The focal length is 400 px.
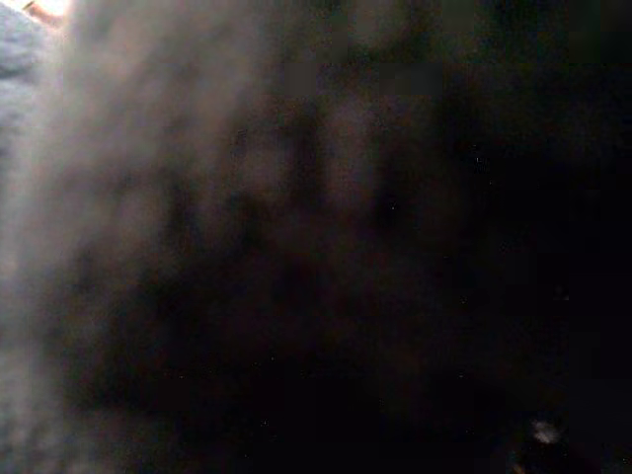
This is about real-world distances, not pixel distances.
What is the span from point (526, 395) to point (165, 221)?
0.064 metres

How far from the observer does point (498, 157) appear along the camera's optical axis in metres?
0.063

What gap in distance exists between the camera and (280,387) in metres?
0.065

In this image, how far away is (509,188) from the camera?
0.206ft

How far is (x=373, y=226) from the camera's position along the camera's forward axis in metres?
0.062

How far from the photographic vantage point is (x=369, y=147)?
0.063 metres

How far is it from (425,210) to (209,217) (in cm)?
3.5

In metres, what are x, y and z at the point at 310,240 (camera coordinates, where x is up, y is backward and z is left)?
(-0.001, -0.064, 0.001)

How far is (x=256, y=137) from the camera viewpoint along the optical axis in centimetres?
6.8

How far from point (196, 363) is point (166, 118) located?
0.044m

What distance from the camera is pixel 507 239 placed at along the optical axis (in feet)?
0.202

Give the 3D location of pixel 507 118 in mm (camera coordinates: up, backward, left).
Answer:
(18, -63, -30)

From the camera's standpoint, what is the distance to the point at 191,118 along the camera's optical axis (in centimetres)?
7.1

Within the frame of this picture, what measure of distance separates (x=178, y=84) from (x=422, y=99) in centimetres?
4.3

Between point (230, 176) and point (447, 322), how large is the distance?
0.138 feet

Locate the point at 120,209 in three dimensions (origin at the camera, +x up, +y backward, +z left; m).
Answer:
(0.004, -0.071, 0.035)

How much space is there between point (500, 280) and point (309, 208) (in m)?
0.032

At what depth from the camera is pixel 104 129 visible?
7.3cm
